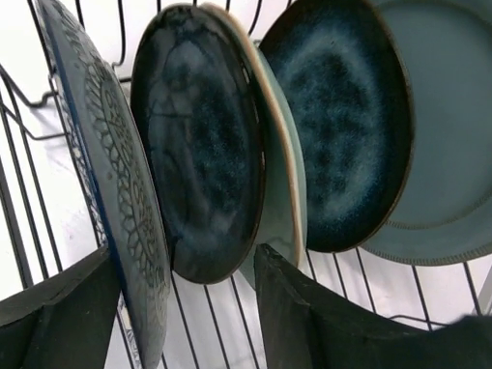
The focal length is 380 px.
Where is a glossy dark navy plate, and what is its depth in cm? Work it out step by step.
Location: (194, 103)
Edges: (170, 7), (238, 267)
Size in the image = √((238 - 170)² + (267 - 7)²) = 269 px
Real size ≈ 16.7 cm
Depth = focal length × real size / size in the image = 380 × 16.7 / 269 = 23.6 cm
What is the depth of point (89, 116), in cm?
12.1
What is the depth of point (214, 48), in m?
0.212
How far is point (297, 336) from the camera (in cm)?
8.2
